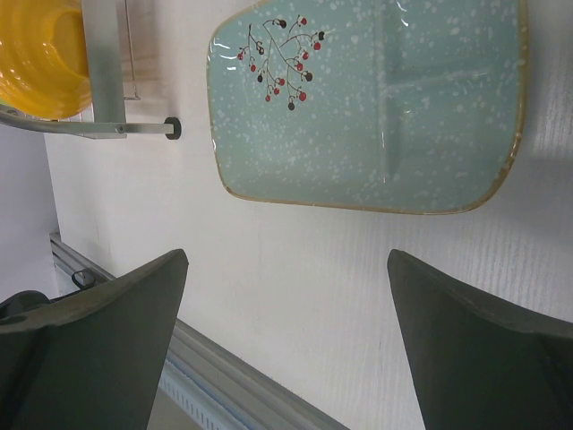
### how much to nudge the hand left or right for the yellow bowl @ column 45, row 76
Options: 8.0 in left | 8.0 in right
8.0 in left

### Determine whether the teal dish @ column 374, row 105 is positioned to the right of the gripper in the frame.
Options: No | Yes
Yes

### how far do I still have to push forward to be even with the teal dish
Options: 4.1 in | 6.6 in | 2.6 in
4.1 in

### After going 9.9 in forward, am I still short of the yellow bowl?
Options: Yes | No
No

